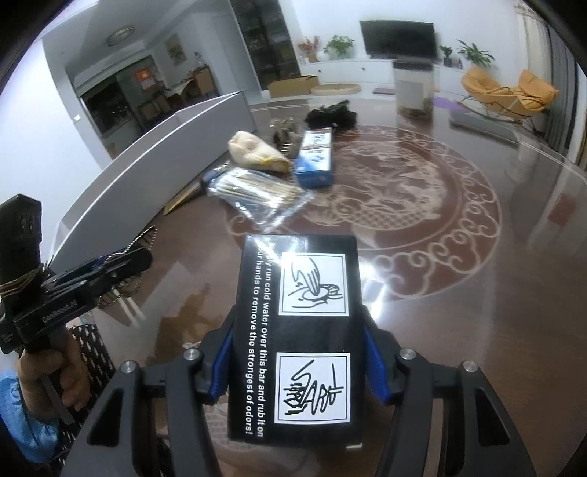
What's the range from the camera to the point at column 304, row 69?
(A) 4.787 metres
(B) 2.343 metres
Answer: B
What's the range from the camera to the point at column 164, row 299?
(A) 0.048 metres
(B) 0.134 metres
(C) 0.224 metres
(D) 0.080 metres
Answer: C
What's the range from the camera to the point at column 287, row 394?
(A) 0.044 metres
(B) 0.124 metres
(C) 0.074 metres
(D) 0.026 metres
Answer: C
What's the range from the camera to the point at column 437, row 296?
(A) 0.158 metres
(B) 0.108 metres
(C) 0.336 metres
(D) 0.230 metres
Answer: A
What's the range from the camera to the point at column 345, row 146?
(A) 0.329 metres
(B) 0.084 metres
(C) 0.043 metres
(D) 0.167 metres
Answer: A
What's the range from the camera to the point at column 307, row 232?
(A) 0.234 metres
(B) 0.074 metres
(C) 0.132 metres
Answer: A
